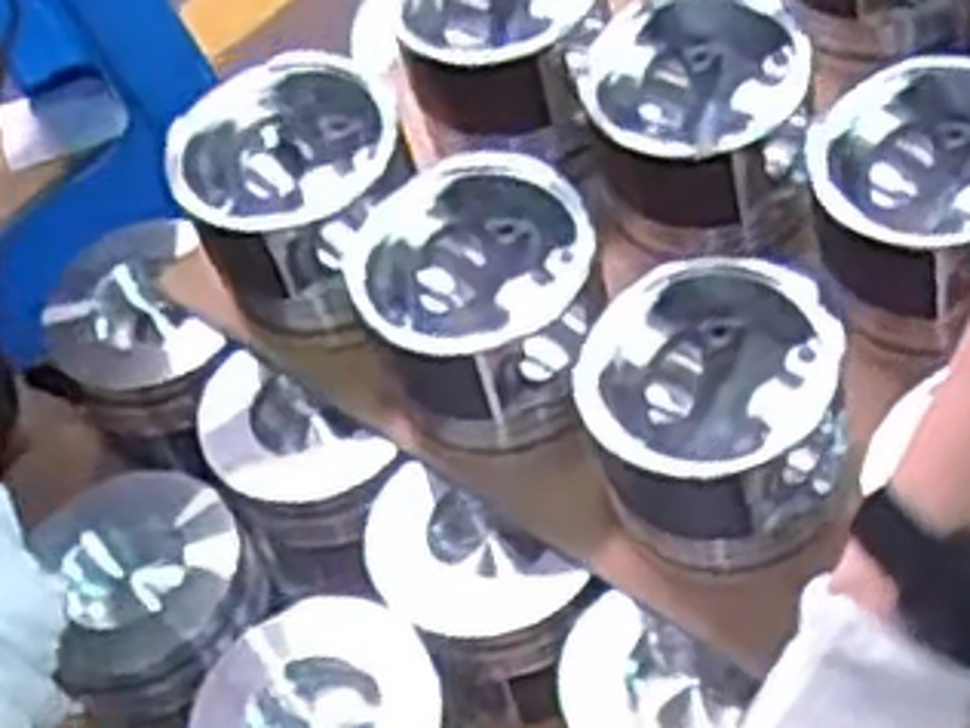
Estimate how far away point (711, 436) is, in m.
0.746
